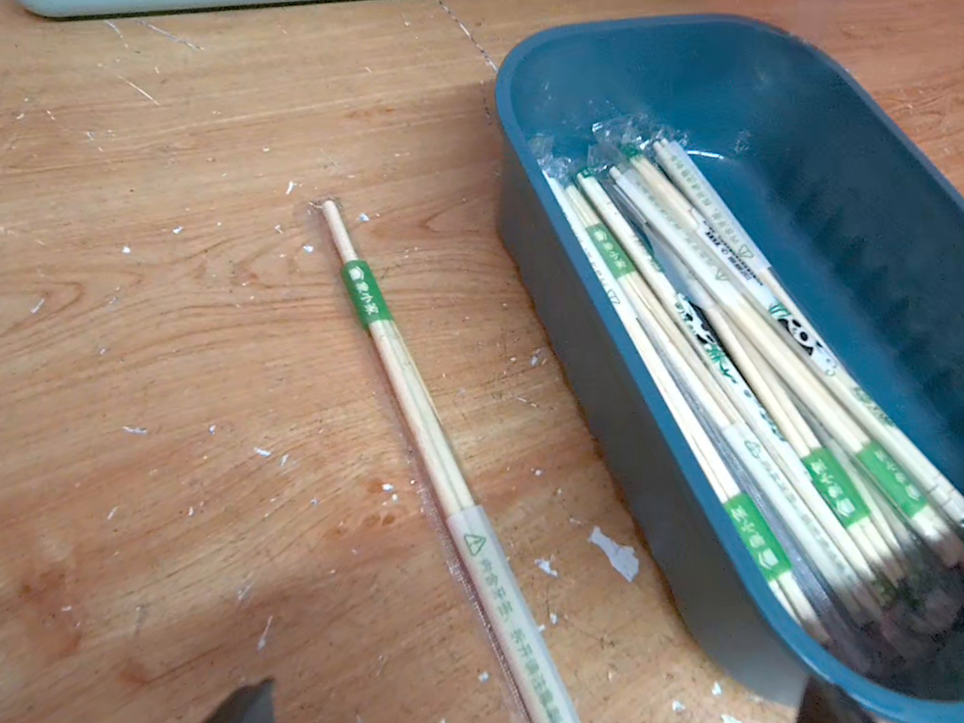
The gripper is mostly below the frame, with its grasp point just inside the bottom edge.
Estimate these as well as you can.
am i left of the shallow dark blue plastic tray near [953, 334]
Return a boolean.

True

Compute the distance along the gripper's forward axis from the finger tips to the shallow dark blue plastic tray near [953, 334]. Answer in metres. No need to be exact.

0.17 metres.

